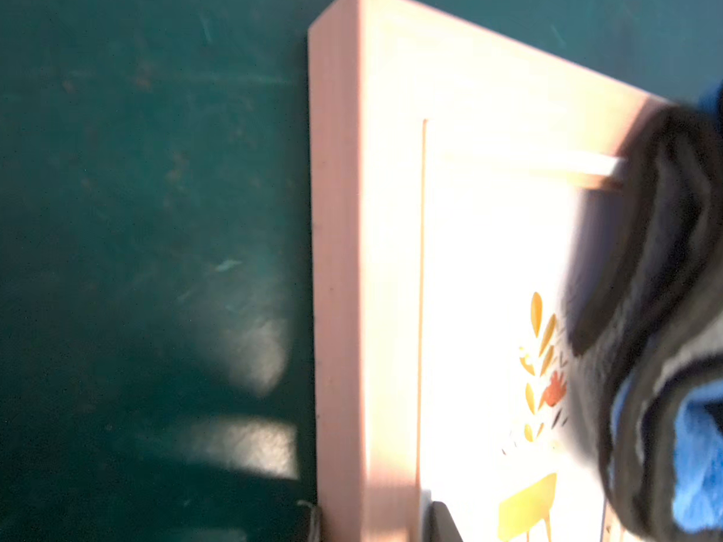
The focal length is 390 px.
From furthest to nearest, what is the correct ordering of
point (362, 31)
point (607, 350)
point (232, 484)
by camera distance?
point (607, 350), point (232, 484), point (362, 31)

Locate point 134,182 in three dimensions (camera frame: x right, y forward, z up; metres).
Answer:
(-0.038, 0.068, 0.014)

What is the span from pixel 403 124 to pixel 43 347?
69 millimetres

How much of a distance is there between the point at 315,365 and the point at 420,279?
32 mm

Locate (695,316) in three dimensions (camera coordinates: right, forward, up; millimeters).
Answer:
(80, 91, -10)

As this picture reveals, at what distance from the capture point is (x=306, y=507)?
0.286ft

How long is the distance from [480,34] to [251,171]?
0.051 metres

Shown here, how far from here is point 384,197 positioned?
0.069m

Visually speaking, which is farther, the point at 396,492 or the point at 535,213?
the point at 535,213

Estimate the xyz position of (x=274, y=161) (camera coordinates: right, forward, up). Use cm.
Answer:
(-1.7, 7.9, 2.0)

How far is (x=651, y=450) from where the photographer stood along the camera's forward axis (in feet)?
0.328

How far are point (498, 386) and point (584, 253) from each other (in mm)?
46

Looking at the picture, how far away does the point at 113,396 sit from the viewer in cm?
7.1

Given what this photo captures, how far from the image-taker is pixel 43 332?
0.065 metres

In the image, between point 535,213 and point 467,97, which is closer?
point 467,97

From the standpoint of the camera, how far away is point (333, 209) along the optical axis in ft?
0.240

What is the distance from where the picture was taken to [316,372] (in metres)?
0.084

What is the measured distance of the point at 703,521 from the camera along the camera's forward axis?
0.110 meters

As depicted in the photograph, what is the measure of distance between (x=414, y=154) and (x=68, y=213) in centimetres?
5.8

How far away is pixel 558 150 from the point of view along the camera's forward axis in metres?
0.092

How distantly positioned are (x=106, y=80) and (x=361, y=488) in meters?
0.079

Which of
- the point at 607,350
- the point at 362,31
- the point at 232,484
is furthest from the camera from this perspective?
the point at 607,350

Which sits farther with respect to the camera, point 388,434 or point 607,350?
point 607,350
